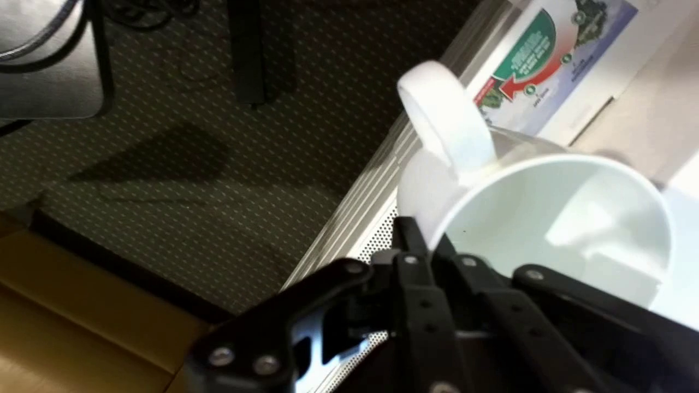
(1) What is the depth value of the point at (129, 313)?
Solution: That's 45.4 inches.
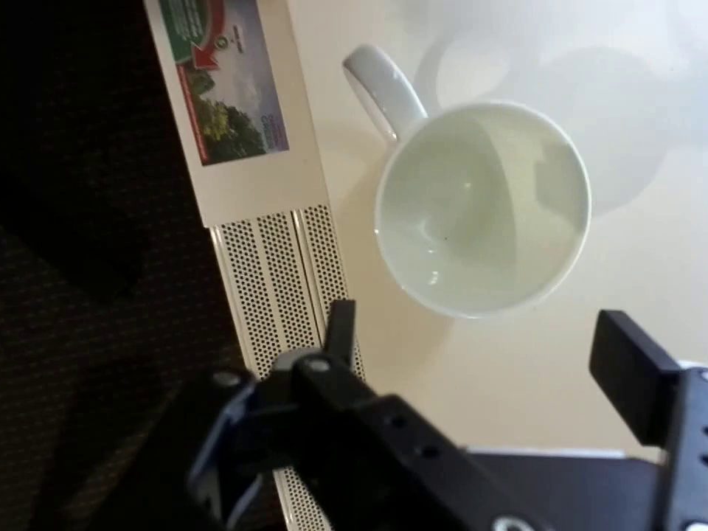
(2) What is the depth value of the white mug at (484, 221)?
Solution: That's 12.3 inches.
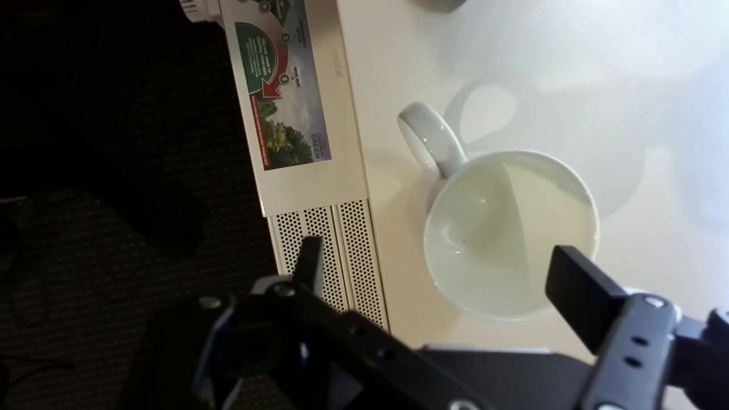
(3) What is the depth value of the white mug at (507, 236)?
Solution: That's 11.7 inches.
